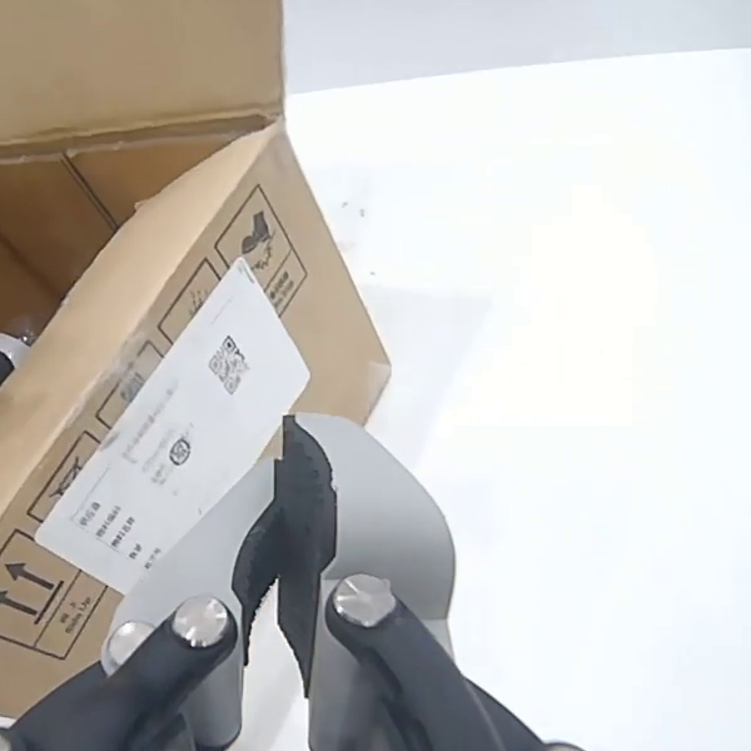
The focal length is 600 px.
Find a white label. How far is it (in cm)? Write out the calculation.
Position in the image: (214, 401)
Edges: (89, 573), (277, 316)
Size in pixels = √((277 - 89)² + (573 - 316)²) = 318 px
Physical size ≈ 12.7 cm
Depth = focal length × physical size / size in pixels = 600 × 12.7 / 318 = 24.0 cm
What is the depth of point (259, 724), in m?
0.274
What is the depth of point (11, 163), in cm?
34.3
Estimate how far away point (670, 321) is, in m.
0.287
